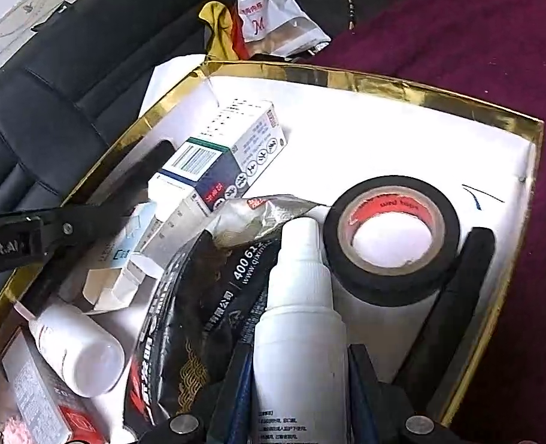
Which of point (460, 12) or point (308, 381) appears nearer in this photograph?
point (308, 381)

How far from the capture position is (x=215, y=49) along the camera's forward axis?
1000mm

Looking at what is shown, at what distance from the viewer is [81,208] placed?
180 millimetres

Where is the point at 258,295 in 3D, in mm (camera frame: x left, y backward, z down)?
(6, -147, 30)

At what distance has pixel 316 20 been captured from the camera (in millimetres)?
961

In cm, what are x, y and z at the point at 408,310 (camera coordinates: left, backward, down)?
(-5.6, -14.2, 3.6)

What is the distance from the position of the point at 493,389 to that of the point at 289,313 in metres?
0.09

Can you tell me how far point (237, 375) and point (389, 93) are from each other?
0.15m

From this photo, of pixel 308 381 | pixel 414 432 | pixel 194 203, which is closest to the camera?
pixel 414 432

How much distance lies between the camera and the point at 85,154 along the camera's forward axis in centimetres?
85.1

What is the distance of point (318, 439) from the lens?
87 millimetres

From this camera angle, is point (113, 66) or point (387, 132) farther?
point (113, 66)

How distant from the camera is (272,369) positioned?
0.10 m

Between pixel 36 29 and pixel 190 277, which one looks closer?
pixel 190 277

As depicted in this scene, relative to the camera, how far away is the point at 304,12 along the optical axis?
38.68 inches

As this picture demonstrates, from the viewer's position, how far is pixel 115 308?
7.24 inches

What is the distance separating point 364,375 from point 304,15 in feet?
3.50

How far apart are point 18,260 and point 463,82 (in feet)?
0.92

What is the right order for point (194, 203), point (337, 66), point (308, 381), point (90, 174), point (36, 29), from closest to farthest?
point (308, 381)
point (194, 203)
point (90, 174)
point (337, 66)
point (36, 29)

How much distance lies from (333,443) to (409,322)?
68mm

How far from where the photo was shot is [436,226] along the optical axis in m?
0.15

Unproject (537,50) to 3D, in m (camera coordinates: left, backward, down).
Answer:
(-0.222, -0.230, -0.157)
